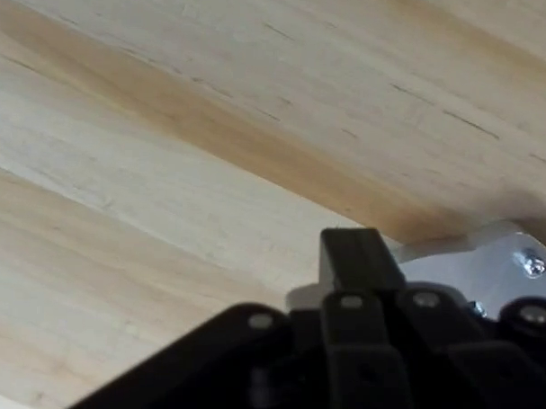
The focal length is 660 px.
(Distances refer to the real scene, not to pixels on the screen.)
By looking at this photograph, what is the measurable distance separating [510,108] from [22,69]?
28.5cm

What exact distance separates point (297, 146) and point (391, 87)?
0.211 feet

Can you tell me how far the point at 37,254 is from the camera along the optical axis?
1.394ft

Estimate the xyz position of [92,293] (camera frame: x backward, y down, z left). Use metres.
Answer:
(-0.433, 0.060, 0.121)

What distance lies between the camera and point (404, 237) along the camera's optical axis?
16.27 inches

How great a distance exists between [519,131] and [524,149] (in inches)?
0.46

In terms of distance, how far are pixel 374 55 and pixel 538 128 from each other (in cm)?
10.4

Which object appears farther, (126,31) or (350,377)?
(126,31)

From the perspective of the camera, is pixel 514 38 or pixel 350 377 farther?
pixel 514 38

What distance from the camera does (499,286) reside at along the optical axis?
15.60 inches

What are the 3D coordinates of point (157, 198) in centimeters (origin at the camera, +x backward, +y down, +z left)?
(-41.1, -0.4, 7.3)

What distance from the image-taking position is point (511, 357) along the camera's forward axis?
0.104 meters

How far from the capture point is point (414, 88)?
0.389 meters

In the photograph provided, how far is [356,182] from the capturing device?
405 millimetres

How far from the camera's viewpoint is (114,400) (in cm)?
9.8

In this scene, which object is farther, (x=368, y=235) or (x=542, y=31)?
(x=542, y=31)

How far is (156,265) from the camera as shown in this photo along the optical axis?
0.425 metres
